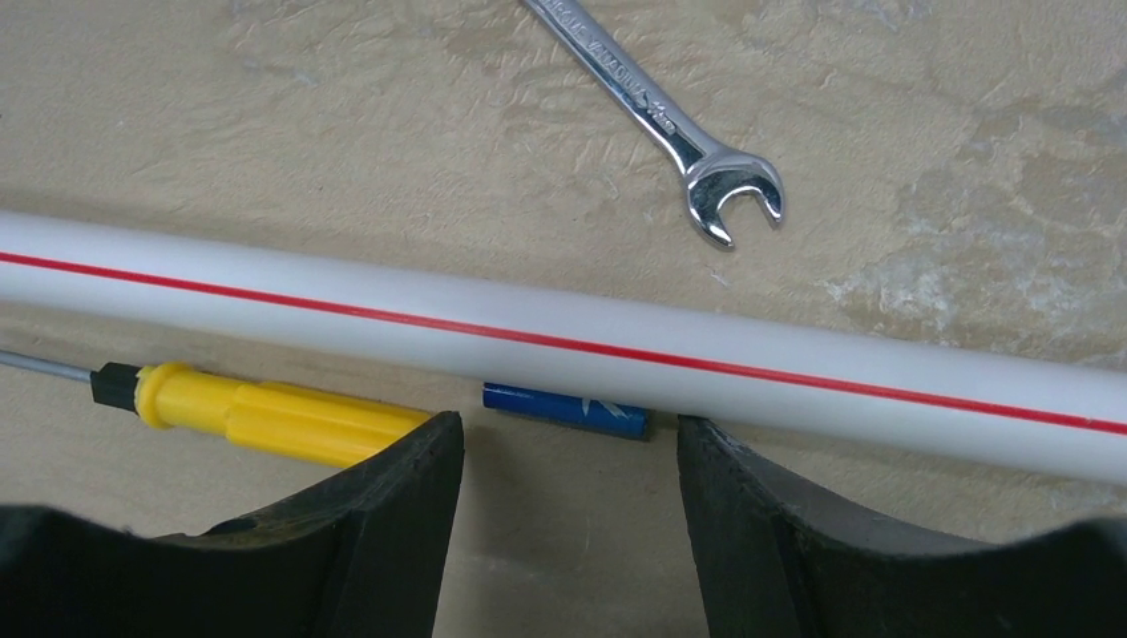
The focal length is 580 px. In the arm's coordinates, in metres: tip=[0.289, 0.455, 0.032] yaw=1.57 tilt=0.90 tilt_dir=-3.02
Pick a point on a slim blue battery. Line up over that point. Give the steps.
Slim blue battery: at (615, 419)
Spot straight below the gripper: (566, 429)
Gap right in the picture ~ 0.013 m
Gap up in the picture ~ 0.003 m
Picture right, in the arm's axes = (cos(yaw), sin(yaw)) = (cos(1.57), sin(1.57)) = (0.001, 1.000)
Picture up, in the arm's axes = (-sin(yaw), cos(yaw)) = (-1.000, 0.001)
Move = gap right * picture right + gap up * picture up = 0.013 * (0.001, 1.000) + 0.003 * (-1.000, 0.001) = (-0.003, 0.013) m
New position = tip + move = (0.289, 0.455) + (-0.003, 0.013) = (0.286, 0.468) m
Distance to move = sqrt((-0.003)**2 + 0.013**2) = 0.013 m
Lined up to begin with (within 0.02 m)? 0.013 < 0.02, so yes
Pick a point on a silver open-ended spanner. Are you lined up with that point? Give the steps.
Silver open-ended spanner: at (726, 172)
Spot straight below the gripper: (566, 429)
Gap right in the picture ~ 0.042 m
Gap up in the picture ~ 0.066 m
Picture right, in the arm's axes = (cos(yaw), sin(yaw)) = (cos(1.57), sin(1.57)) = (0.001, 1.000)
Picture up, in the arm's axes = (-sin(yaw), cos(yaw)) = (-1.000, 0.001)
Move = gap right * picture right + gap up * picture up = 0.042 * (0.001, 1.000) + 0.066 * (-1.000, 0.001) = (-0.066, 0.042) m
New position = tip + move = (0.289, 0.455) + (-0.066, 0.042) = (0.223, 0.497) m
Distance to move = sqrt((-0.066)**2 + 0.042**2) = 0.078 m
Lined up (within 0.02 m)? 0.078 >= 0.02, so no
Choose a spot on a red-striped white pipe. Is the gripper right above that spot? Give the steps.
Red-striped white pipe: at (992, 408)
Spot straight below the gripper: (566, 429)
Gap right in the picture ~ 0.093 m
Gap up in the picture ~ 0.007 m
Picture right, in the arm's axes = (cos(yaw), sin(yaw)) = (cos(1.57), sin(1.57)) = (0.001, 1.000)
Picture up, in the arm's axes = (-sin(yaw), cos(yaw)) = (-1.000, 0.001)
Move = gap right * picture right + gap up * picture up = 0.093 * (0.001, 1.000) + 0.007 * (-1.000, 0.001) = (-0.007, 0.093) m
New position = tip + move = (0.289, 0.455) + (-0.007, 0.093) = (0.282, 0.548) m
Distance to move = sqrt((-0.007)**2 + 0.093**2) = 0.093 m
Lined up (within 0.02 m)? 0.093 >= 0.02, so no
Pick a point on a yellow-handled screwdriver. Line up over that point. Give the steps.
Yellow-handled screwdriver: at (295, 422)
Spot straight below the gripper: (566, 429)
Gap right in the picture ~ -0.071 m
Gap up in the picture ~ 0.002 m
Picture right, in the arm's axes = (cos(yaw), sin(yaw)) = (cos(1.57), sin(1.57)) = (0.001, 1.000)
Picture up, in the arm's axes = (-sin(yaw), cos(yaw)) = (-1.000, 0.001)
Move = gap right * picture right + gap up * picture up = -0.071 * (0.001, 1.000) + 0.002 * (-1.000, 0.001) = (-0.002, -0.071) m
New position = tip + move = (0.289, 0.455) + (-0.002, -0.071) = (0.287, 0.384) m
Distance to move = sqrt((-0.002)**2 + (-0.071)**2) = 0.071 m
Lined up to begin with (within 0.02 m)? 0.071 >= 0.02, so no
